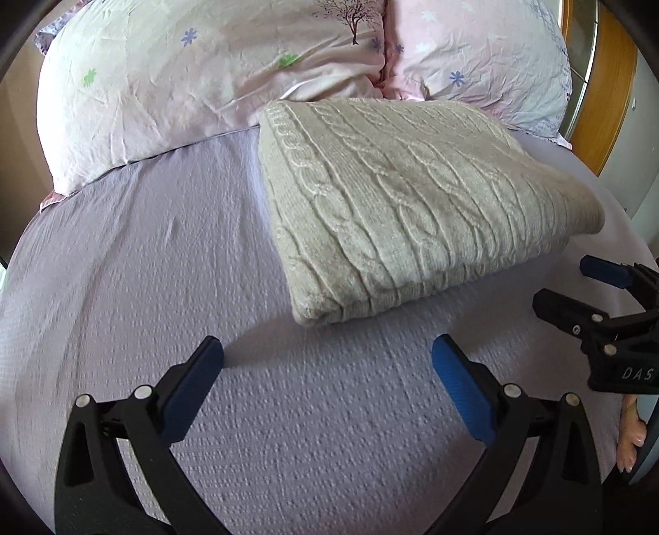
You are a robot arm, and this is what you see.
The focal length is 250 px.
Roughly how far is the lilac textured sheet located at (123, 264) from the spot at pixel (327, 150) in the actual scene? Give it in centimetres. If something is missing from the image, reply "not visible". about 16.2 cm
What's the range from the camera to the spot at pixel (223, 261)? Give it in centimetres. about 14.1 cm
